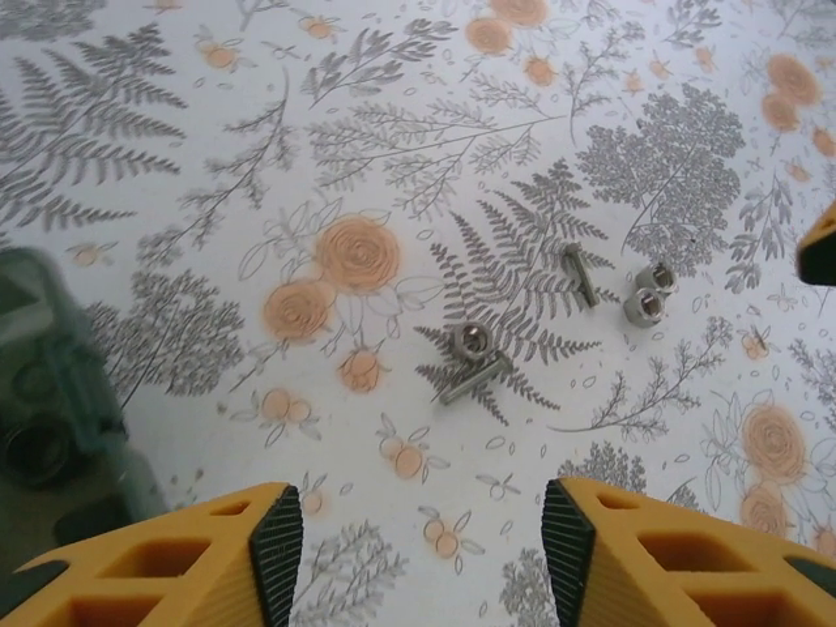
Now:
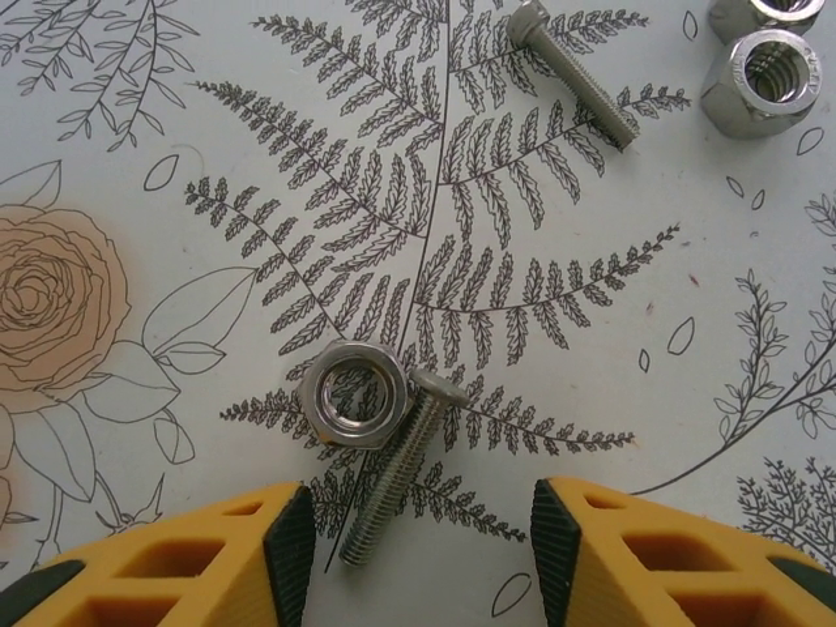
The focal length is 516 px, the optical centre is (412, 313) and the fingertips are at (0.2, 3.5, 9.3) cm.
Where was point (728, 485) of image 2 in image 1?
[588, 443]
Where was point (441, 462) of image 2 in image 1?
[487, 383]
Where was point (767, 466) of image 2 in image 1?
[604, 443]
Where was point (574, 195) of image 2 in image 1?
[568, 314]
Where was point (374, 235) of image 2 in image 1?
[492, 293]
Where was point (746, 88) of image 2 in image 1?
[640, 306]
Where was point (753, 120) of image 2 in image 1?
[639, 318]
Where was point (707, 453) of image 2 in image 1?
[584, 427]
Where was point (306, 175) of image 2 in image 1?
[476, 261]
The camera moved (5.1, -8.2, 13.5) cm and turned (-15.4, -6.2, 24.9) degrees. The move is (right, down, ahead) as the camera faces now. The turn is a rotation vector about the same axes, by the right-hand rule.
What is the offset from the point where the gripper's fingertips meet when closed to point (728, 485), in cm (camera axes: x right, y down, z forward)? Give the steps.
In image 1: (588, 443)
Lens distortion: small
Corrected for the turn = (588, 443) rotated by (15.4, 6.2, -24.9) degrees = (660, 208)
Shift in y = 208 − 485 = -277 px
Pixels from centre = 208 − 313 = -105 px
Depth = (focal length × move down − pixels from centre × move ahead) ÷ shift = (516 × (-8.2) − (-105) × 13.5) ÷ (-277) = (-4231.2 − (-1417.5)) ÷ (-277) = -2813.7 ÷ (-277) = 10.2 cm
Right of the camera = (x − centre x) × depth ÷ focal length = (728 − 412) × 10.2 ÷ 516 = 6.2 cm
Down from the camera = (y − centre y) × depth ÷ focal length = (485 − 313) × 10.2 ÷ 516 = 3.4 cm
Offset = (right, down, depth) − fingertips = (6.2, 3.4, 10.2) − (0.2, 3.5, 9.3) = (6.0, -0.1, 0.9) cm
Between the fingers? no
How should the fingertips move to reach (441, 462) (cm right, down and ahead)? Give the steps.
In image 1: (487, 383)
Lens distortion: small
Corrected for the turn = (487, 383) rotated by (15.4, 6.2, -24.9) degrees = (538, 196)
Shift in y = 196 − 462 = -266 px
Pixels from centre = 196 − 313 = -117 px
Depth = (focal length × move down − pixels from centre × move ahead) ÷ shift = (516 × (-8.2) − (-117) × 13.5) ÷ (-266) = (-4231.2 − (-1579.5)) ÷ (-266) = -2651.7 ÷ (-266) = 10.0 cm
Right of the camera = (x − centre x) × depth ÷ focal length = (441 − 412) × 10.0 ÷ 516 = 0.6 cm
Down from the camera = (y − centre y) × depth ÷ focal length = (462 − 313) × 10.0 ÷ 516 = 2.9 cm
Offset = (right, down, depth) − fingertips = (0.6, 2.9, 10.0) − (0.2, 3.5, 9.3) = (0.4, -0.6, 0.7) cm
Between the fingers? maybe
